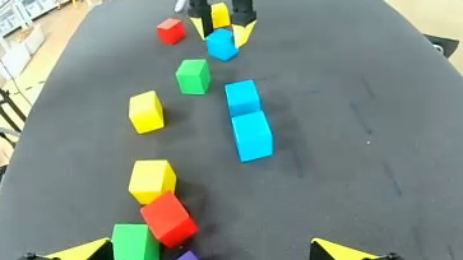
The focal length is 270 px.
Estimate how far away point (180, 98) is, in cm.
31.5
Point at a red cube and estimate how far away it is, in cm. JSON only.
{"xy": [166, 216], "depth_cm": 19.4}
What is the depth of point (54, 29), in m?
2.78
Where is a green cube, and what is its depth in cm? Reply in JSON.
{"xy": [194, 72], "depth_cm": 29.4}
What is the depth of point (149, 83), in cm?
34.5
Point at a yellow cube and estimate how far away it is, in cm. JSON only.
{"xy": [146, 114], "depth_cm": 27.2}
